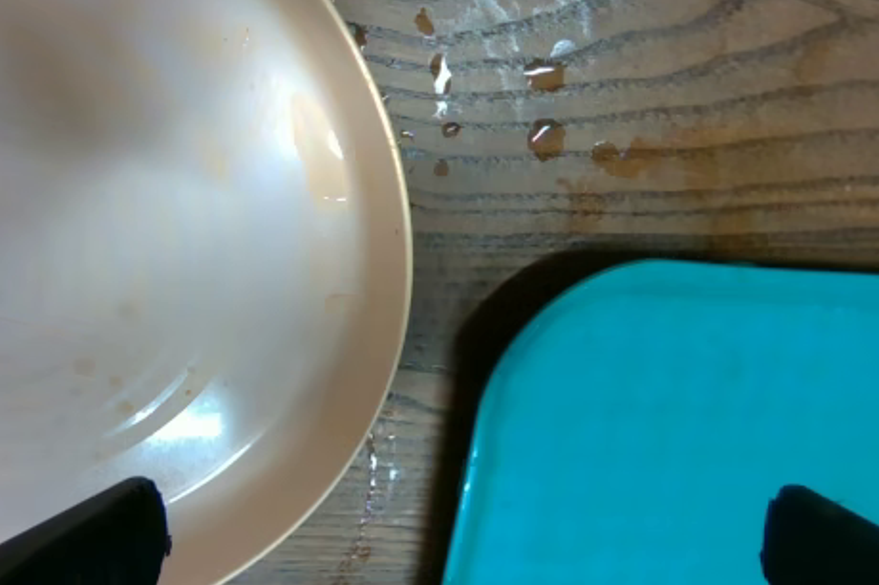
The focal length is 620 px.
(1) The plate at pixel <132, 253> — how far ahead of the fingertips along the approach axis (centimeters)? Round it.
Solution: Depth-wise, along the approach, the plate at pixel <132, 253> lies in front of the fingers by 7 centimeters.
